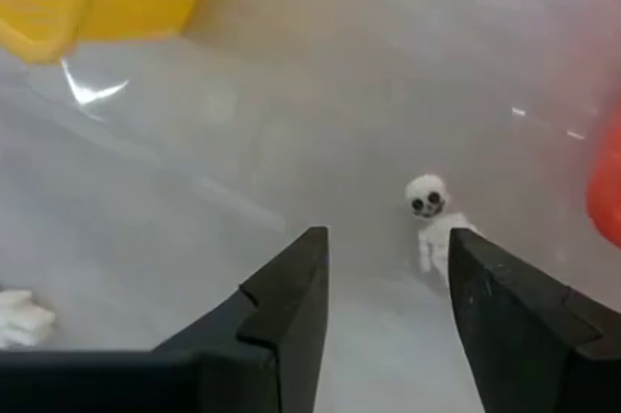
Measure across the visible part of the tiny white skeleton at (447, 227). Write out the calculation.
Actual span ≈ 1.5 cm
Edge pixels: (419, 233), (470, 223)
Span in pixels = sqrt((470 - 419)^2 + (233 - 223)^2) = 52 px
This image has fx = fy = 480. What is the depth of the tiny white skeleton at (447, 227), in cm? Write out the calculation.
Distance from the camera = focal length * actual span / span in pixels = 480 * 1.5 / 52 = 13.8 cm
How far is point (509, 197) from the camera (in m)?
0.14
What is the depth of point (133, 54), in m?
0.15
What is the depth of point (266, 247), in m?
0.15
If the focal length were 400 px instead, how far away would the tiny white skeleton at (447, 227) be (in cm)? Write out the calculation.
Distance from the camera = focal length * actual span / span in pixels = 400 * 1.5 / 52 = 11.5 cm
